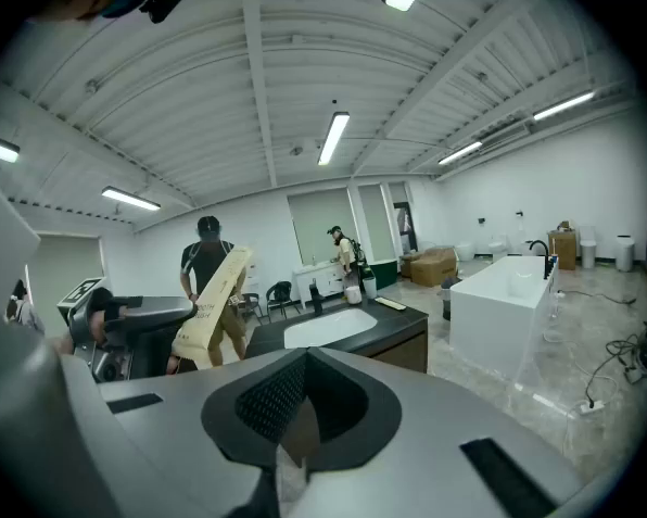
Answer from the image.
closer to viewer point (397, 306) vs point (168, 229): Point (397, 306).
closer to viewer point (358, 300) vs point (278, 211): Point (358, 300).
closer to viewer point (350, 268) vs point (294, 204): Point (350, 268).
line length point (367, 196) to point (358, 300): 3.94 meters.
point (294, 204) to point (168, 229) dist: 3.21 meters.
